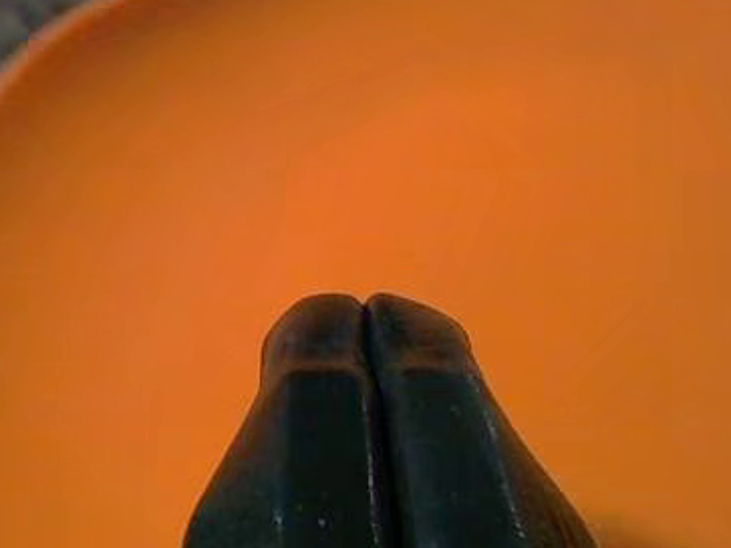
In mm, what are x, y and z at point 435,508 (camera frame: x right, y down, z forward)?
(5, 17, 61)

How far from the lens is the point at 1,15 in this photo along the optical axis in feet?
0.97

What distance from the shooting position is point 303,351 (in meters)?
0.08

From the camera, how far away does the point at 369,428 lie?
69 millimetres

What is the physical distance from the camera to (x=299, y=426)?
6.8 cm

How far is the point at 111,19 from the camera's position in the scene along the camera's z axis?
155 mm

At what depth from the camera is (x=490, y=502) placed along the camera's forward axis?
6.2 centimetres

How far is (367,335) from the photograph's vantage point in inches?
3.43

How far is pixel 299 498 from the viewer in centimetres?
6.1

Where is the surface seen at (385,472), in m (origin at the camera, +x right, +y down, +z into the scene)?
(0.002, 0.016, 0.066)

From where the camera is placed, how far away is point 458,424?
0.07 meters

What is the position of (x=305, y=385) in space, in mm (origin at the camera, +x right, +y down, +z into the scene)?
(-5, 10, 73)
